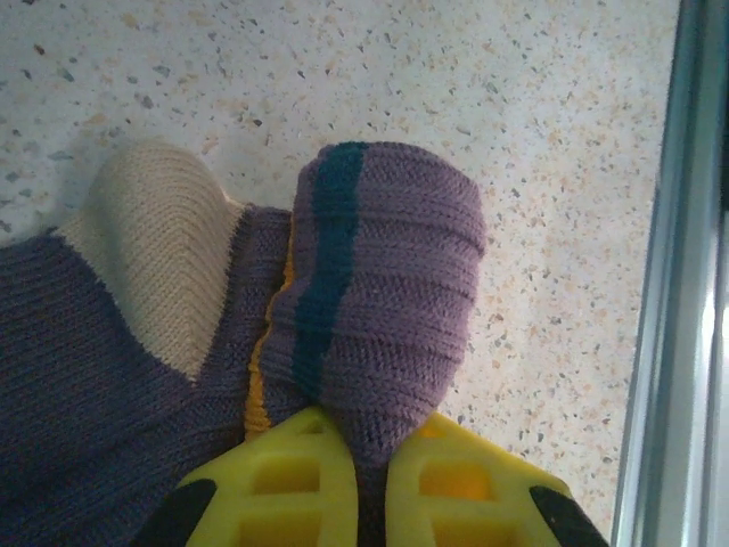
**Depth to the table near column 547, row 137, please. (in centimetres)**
Estimated at 17.8 cm.

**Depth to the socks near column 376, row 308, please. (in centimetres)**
Estimated at 7.6 cm.

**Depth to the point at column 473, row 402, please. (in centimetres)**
Estimated at 13.7 cm.

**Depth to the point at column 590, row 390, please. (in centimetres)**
Estimated at 16.4 cm.

